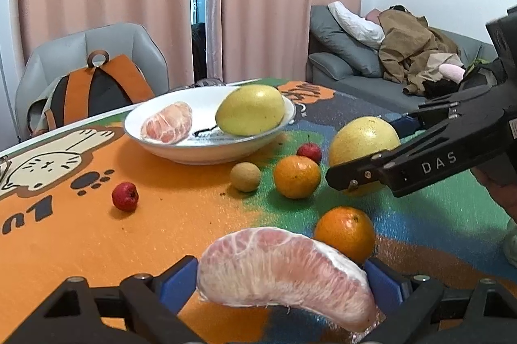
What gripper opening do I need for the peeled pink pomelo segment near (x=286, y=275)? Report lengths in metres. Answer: About 0.035 m
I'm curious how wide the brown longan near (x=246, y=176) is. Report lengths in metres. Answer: About 0.028 m
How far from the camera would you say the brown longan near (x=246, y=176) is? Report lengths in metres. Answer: About 0.259 m
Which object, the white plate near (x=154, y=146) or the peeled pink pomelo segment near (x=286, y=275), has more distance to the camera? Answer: The white plate
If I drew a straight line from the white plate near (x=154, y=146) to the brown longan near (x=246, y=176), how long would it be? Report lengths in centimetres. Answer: About 9.1 cm
